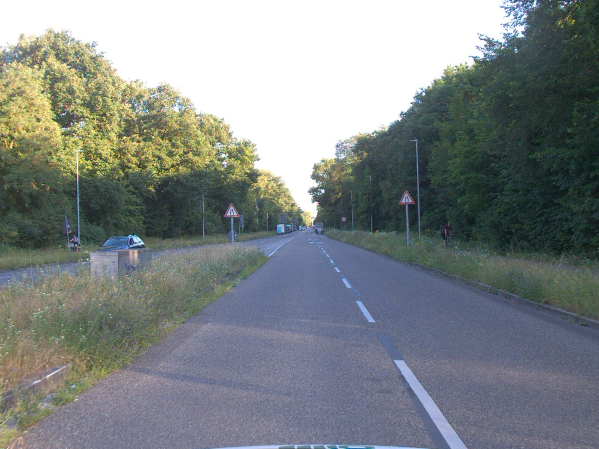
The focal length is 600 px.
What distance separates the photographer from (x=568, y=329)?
30.8 feet

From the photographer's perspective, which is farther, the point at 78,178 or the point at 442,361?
the point at 78,178

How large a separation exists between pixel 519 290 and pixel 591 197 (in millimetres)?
10258

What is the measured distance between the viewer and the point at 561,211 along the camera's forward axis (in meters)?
23.6

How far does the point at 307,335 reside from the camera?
8756 millimetres

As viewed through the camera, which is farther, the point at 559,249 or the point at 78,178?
the point at 78,178

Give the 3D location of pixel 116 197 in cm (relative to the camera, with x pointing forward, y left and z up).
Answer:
(5942, 1800, 253)

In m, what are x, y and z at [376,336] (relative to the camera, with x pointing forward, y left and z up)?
(8.82, -1.12, -1.56)

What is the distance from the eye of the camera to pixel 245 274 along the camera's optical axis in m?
19.1

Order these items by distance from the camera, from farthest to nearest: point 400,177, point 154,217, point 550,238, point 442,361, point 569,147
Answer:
point 154,217 > point 400,177 > point 550,238 > point 569,147 > point 442,361

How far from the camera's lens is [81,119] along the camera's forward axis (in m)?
64.6

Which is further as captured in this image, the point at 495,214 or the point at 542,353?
the point at 495,214

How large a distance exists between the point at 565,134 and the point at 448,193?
16561 mm

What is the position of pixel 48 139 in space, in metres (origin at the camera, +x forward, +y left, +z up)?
(47.63, 19.87, 6.40)

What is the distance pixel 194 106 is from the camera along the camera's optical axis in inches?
2994

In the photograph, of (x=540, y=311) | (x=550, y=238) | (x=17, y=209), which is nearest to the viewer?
(x=540, y=311)

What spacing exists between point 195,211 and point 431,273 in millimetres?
56400

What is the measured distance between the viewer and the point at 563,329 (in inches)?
371

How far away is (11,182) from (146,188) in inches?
860

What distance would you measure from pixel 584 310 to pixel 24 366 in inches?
353

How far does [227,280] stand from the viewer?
1698cm

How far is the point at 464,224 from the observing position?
38805mm

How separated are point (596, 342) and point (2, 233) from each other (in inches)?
1687
